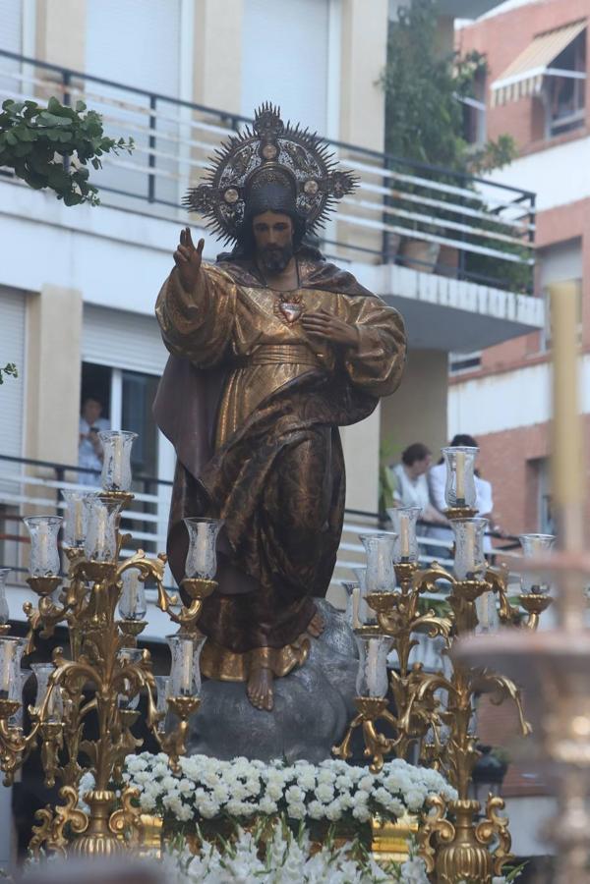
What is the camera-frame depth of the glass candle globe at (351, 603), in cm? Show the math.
Edge pixels: (350, 582), (356, 628)
Real size parallel to the image plane ≈ 21.7 cm
Apparent size = √((356 − 350)² + (628 − 582)²) = 46 px
Focal length ≈ 3690 px
Depth = focal length × real size ÷ apparent size = 3690 × 21.7 ÷ 46 = 1740.7 cm
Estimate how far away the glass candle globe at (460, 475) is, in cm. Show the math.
Edge pixels: (459, 446), (459, 511)
Real size parallel to the image plane ≈ 25.6 cm
Apparent size = 511 − 446 = 65 px
Depth = focal length × real size ÷ apparent size = 3690 × 25.6 ÷ 65 = 1453.3 cm
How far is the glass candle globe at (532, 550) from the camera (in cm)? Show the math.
Edge pixels: (537, 533), (533, 594)
Real size parallel to the image plane ≈ 23.8 cm
Apparent size = √((537 − 533)² + (594 − 533)²) = 61 px
Depth = focal length × real size ÷ apparent size = 3690 × 23.8 ÷ 61 = 1439.7 cm
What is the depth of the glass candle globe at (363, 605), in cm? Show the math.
Edge pixels: (358, 567), (369, 625)
Real size parallel to the image plane ≈ 25.6 cm
Apparent size = √((369 − 358)² + (625 − 567)²) = 59 px
Depth = focal length × real size ÷ apparent size = 3690 × 25.6 ÷ 59 = 1601.1 cm
